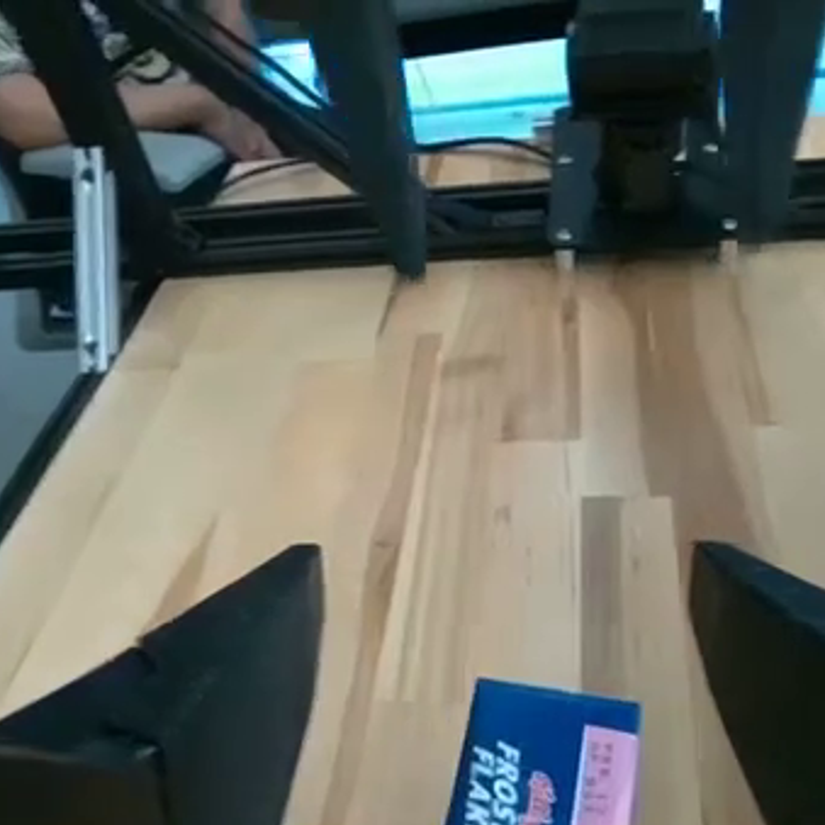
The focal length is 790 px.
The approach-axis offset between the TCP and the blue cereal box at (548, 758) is 5.3 centimetres.
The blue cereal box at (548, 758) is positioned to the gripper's right.
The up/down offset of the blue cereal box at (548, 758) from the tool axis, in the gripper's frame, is 8.1 centimetres down.
